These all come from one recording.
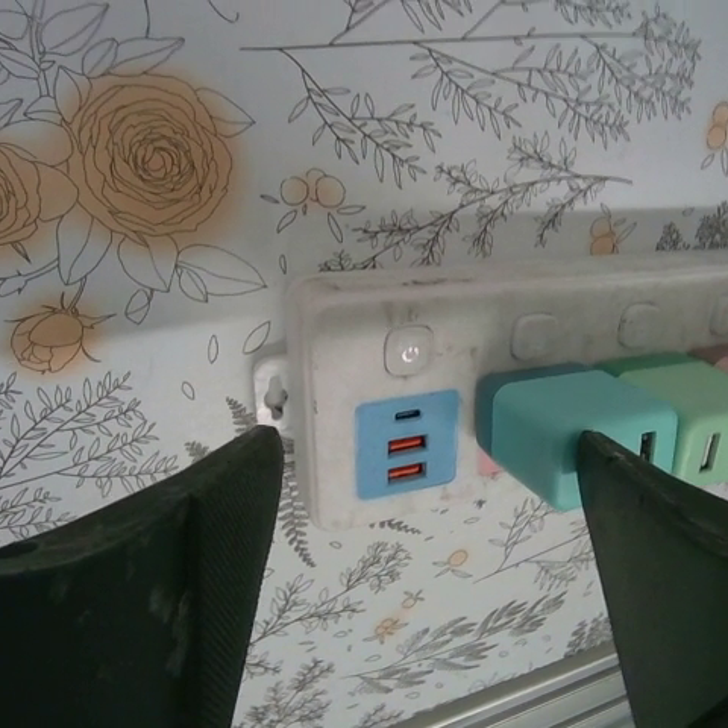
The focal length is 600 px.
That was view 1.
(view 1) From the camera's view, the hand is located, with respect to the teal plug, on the left.
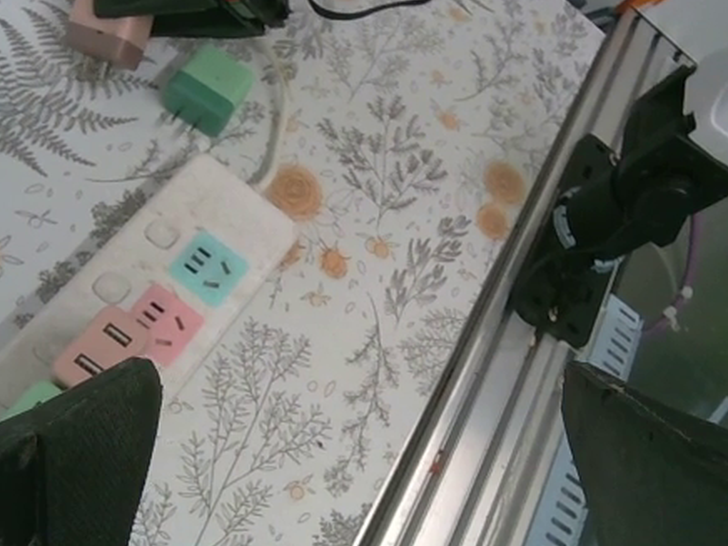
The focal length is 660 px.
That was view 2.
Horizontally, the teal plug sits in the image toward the left.
